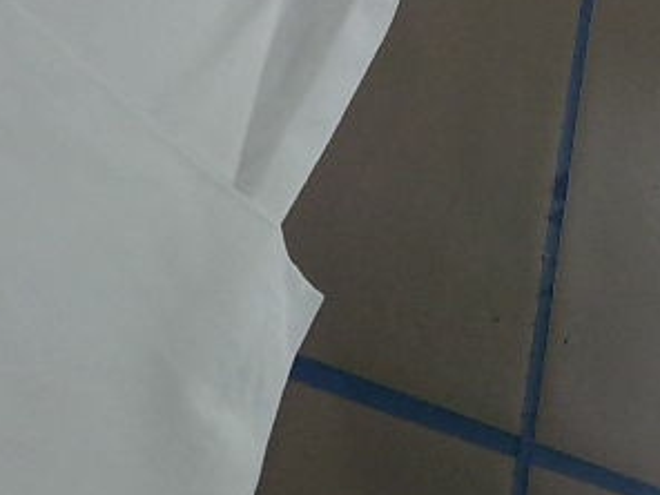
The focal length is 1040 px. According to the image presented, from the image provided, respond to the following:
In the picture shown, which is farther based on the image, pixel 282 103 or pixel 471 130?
pixel 471 130

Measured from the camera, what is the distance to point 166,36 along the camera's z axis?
1.158 feet

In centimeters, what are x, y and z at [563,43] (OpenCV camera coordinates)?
(12.1, -10.6, 52.8)

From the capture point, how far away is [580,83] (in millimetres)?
537

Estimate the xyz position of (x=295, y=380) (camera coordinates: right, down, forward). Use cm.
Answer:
(-1.3, 4.9, 38.9)

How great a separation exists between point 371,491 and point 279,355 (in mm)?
77

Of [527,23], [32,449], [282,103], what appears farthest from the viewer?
[527,23]

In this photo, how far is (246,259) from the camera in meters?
0.364

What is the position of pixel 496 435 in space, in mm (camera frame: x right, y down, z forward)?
(74, 84, 468)

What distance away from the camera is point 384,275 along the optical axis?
426 millimetres

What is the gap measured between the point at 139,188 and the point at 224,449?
9.1 centimetres

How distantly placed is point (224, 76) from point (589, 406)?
26.8 centimetres

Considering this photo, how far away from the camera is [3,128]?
0.311m

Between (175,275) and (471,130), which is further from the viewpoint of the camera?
(471,130)

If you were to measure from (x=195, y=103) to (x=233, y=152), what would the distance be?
0.022 meters

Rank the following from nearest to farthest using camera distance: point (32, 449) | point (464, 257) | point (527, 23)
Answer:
point (32, 449), point (464, 257), point (527, 23)

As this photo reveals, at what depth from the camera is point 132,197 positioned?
0.338 metres

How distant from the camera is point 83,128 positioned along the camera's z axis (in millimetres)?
329

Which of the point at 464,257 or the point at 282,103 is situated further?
the point at 464,257

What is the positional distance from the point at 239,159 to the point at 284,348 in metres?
0.070

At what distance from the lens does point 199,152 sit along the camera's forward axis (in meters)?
0.356

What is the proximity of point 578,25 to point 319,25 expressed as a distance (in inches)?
8.67

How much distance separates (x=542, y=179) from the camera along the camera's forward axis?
1.663ft
